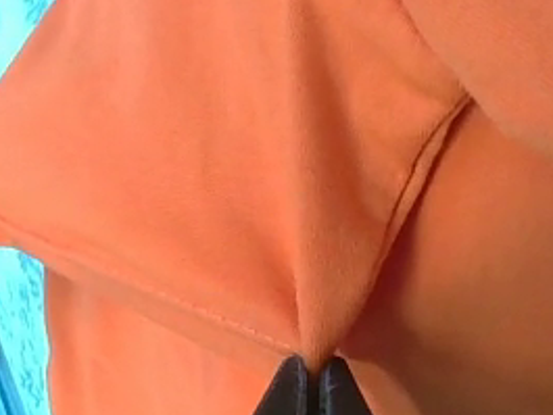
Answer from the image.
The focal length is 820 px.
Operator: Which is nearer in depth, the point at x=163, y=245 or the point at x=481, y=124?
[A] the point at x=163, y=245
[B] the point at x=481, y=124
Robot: [B]
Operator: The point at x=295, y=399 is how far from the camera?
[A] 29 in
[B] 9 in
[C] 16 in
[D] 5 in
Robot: [D]
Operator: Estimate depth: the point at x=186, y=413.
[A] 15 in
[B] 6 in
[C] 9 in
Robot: [C]
